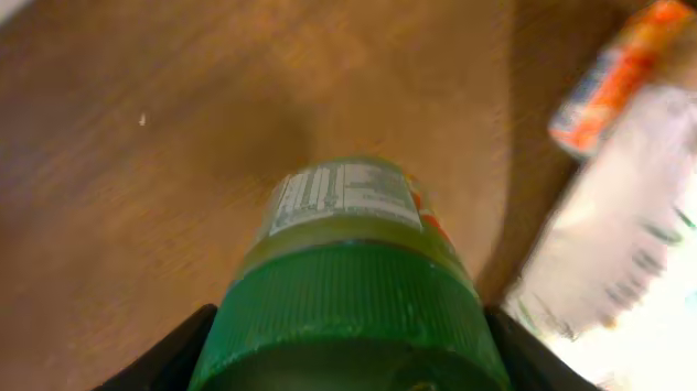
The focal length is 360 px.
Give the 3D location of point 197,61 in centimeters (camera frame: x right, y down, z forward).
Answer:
(-9.4, -8.4, 22.2)

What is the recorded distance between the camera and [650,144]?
0.151m

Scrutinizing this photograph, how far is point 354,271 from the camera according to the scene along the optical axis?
64 mm

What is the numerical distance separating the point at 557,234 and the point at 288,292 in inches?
7.11

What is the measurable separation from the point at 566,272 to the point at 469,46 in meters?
0.134

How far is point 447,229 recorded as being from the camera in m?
0.217

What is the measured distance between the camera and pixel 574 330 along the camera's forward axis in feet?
0.568

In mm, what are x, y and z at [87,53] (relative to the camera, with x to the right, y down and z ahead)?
(-169, -92, 229)

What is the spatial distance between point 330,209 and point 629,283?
0.515ft

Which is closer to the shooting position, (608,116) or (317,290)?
(317,290)

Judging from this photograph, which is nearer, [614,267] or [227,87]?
[614,267]

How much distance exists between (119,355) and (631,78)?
1.147 ft

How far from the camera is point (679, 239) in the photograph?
0.479ft

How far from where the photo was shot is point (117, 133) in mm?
233

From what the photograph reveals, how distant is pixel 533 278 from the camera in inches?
7.70

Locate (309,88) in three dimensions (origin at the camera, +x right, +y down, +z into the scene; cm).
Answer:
(-2.4, -6.5, 21.7)

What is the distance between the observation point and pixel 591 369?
17.5cm

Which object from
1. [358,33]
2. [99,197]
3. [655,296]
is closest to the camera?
[655,296]

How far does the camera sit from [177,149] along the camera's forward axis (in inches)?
9.05

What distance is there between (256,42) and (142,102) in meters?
0.085

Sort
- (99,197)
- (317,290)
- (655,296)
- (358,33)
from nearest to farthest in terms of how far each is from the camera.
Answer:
(317,290) → (655,296) → (358,33) → (99,197)

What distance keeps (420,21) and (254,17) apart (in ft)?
0.327

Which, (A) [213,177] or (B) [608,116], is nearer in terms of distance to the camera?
(B) [608,116]
